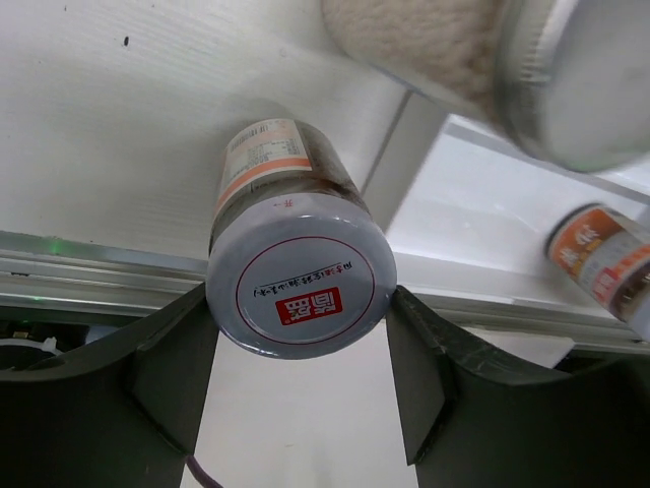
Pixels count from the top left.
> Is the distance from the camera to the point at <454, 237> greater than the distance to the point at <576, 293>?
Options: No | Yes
No
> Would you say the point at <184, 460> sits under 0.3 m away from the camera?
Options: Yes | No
Yes
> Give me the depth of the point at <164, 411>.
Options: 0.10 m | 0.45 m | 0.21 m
0.10 m
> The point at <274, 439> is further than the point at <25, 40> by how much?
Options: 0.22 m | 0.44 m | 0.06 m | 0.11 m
0.22 m
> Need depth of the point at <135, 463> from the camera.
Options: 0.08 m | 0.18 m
0.08 m
